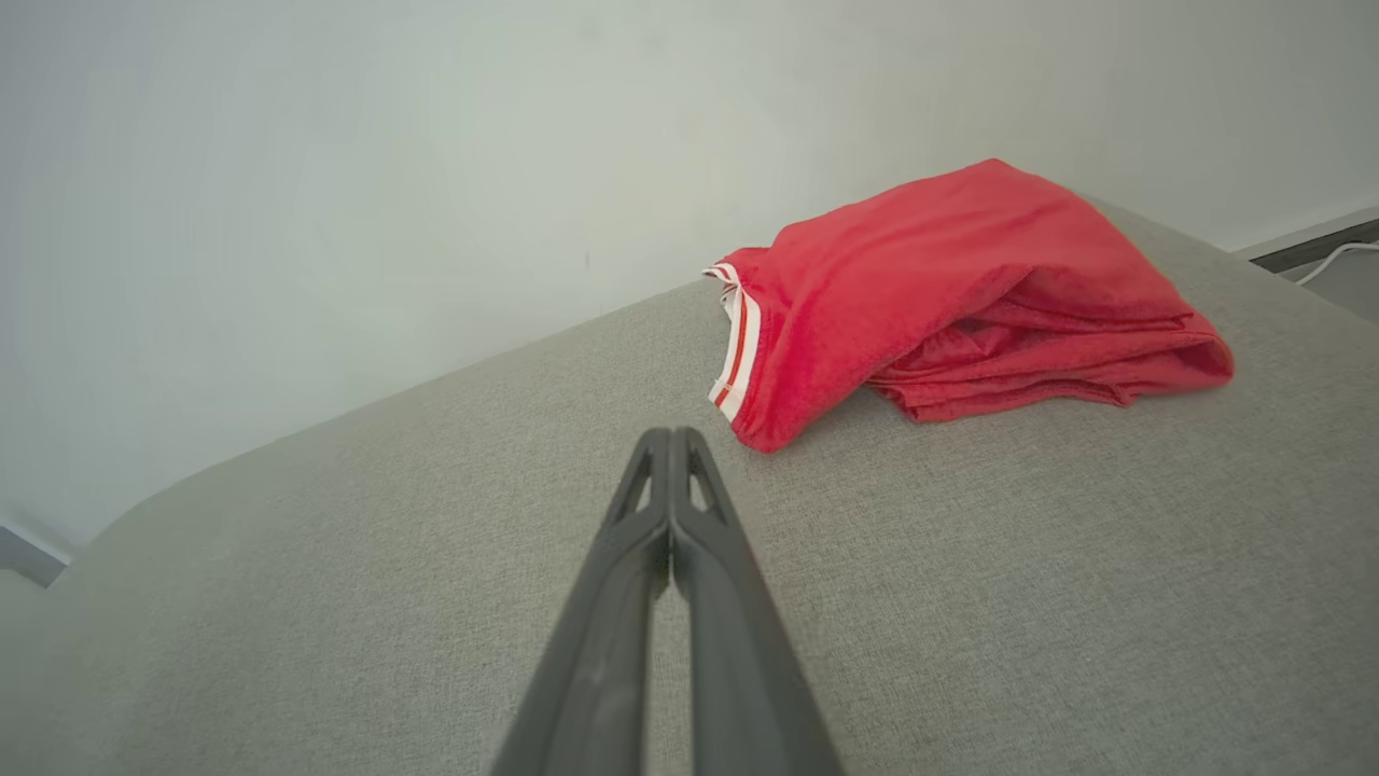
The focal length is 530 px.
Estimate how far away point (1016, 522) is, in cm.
20.7
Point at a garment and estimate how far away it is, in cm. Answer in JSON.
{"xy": [960, 294], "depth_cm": 22.0}
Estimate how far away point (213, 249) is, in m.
0.574
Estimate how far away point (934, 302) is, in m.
0.224
